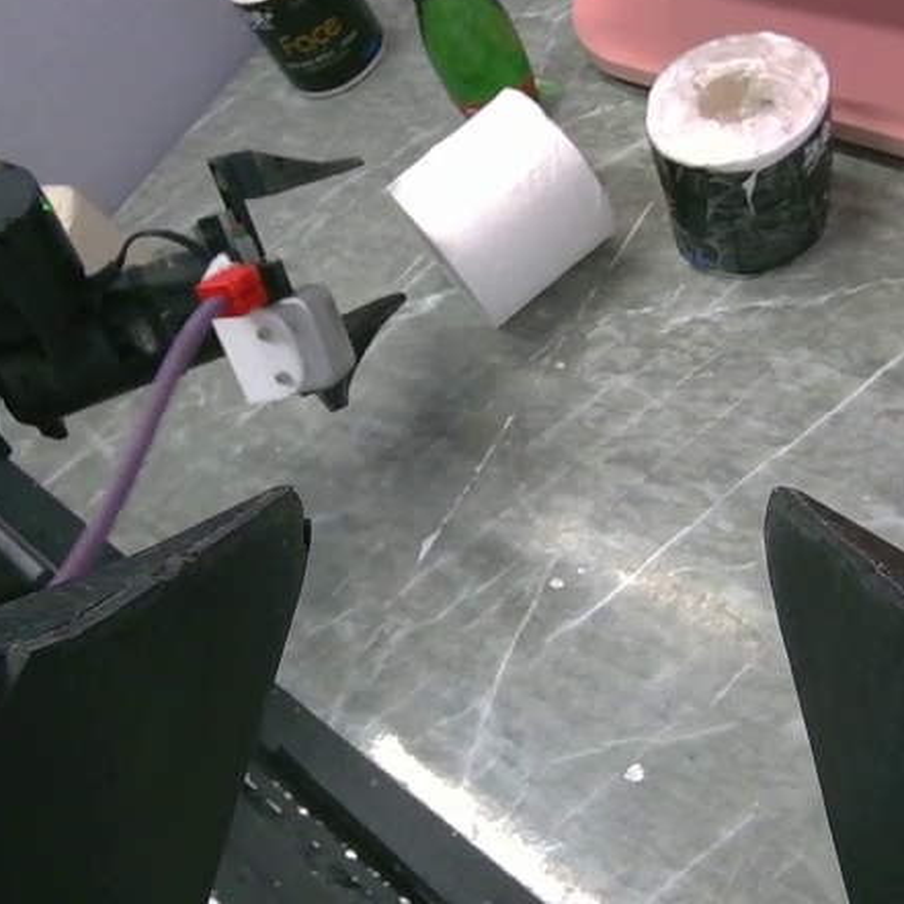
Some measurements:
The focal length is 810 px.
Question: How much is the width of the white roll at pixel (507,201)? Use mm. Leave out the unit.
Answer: 104

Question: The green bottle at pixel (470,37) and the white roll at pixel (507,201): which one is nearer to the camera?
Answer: white roll

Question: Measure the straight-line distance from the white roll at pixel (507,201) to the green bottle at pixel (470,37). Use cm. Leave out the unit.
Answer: 17

